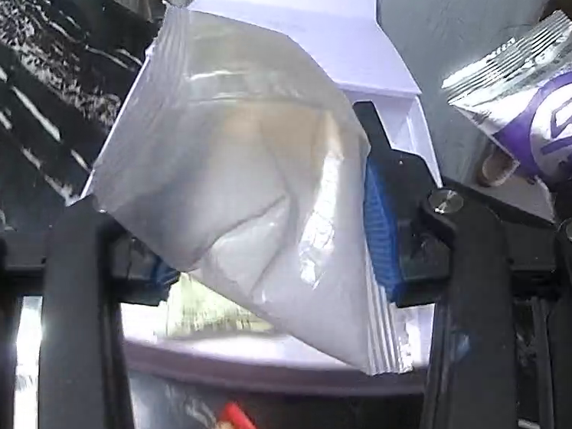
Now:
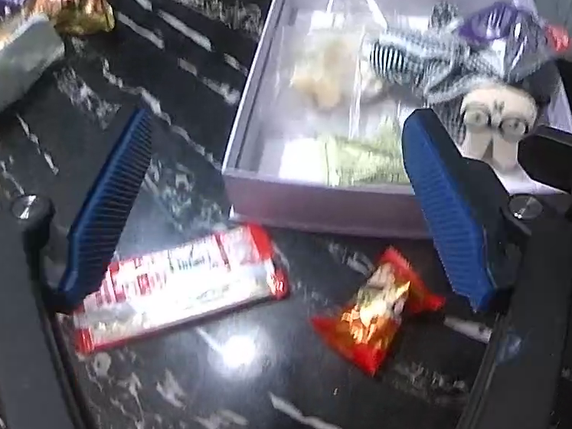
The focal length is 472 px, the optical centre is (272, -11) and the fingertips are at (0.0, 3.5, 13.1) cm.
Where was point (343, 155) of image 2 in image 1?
[187, 294]
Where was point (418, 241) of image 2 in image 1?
[269, 394]
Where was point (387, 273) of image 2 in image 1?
out of view
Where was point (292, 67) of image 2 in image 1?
[137, 176]
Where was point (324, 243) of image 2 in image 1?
[160, 384]
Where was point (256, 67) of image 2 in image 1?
[97, 171]
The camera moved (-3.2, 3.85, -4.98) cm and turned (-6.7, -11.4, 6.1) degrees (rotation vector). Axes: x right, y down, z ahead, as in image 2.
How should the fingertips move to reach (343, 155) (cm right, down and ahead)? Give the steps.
In image 1: (187, 294)
Lens distortion: too large to triangulate
Depth by eye: about 30.9 cm
Right of the camera: about 4.9 cm
Down from the camera: about 11.5 cm
Offset = (right, down, depth) - fingertips = (4.9, 11.5, 30.9) - (0.0, 3.5, 13.1) = (4.9, 8.0, 17.8) cm
If I closed now, would that point be between the fingertips? no
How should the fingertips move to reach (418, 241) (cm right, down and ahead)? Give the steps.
In image 1: (269, 394)
Lens distortion: too large to triangulate
Depth by eye: about 26.3 cm
Right of the camera: about 9.4 cm
Down from the camera: about 16.3 cm
Offset = (right, down, depth) - fingertips = (9.4, 16.3, 26.3) - (0.0, 3.5, 13.1) = (9.4, 12.8, 13.2) cm
If I closed now, would that point be between the fingertips? no
